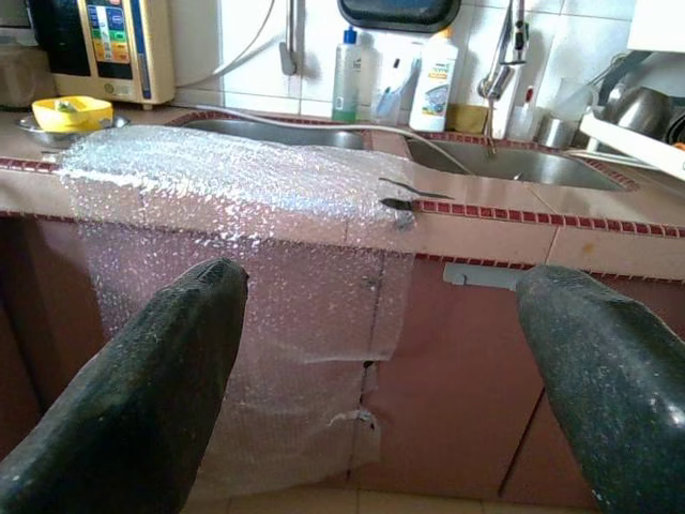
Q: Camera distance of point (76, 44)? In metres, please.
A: 0.875m
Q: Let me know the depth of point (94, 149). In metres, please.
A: 0.609m
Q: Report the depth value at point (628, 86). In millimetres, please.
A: 980mm
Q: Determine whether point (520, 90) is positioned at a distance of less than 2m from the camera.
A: Yes
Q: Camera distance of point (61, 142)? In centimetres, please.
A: 64.6cm
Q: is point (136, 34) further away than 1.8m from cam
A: No
